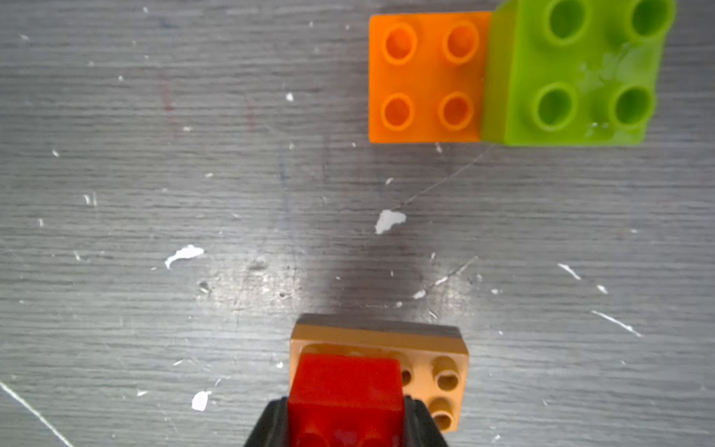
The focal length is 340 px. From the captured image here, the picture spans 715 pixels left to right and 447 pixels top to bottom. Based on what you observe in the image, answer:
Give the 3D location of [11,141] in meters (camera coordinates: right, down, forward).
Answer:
(-0.119, -0.026, 0.114)

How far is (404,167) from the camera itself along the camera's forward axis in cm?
10.8

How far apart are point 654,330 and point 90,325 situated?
21.0 centimetres

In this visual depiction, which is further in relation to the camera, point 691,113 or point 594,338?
point 594,338

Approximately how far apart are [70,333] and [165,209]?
0.224ft

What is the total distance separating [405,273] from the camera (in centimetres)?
11.8

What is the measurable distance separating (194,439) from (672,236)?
195mm

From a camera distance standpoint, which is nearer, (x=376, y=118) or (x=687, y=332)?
(x=376, y=118)

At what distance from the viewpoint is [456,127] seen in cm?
9.0

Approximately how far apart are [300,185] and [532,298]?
88 mm

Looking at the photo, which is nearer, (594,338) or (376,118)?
(376,118)

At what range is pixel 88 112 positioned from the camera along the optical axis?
110 mm

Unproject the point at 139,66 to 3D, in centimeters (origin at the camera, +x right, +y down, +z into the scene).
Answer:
(-6.8, -4.6, 10.5)

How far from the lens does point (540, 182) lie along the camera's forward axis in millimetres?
107

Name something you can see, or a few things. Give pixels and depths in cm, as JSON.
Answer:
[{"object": "small red brick", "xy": [345, 385], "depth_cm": 9.7}, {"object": "taller lime green square brick", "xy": [575, 64], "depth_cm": 7.1}, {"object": "orange square brick", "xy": [428, 79], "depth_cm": 9.1}, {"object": "pale orange brick", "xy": [440, 363], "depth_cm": 10.8}]

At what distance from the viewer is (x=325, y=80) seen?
0.338 feet

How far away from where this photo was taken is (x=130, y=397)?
140 millimetres

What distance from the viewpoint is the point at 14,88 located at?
0.358 ft
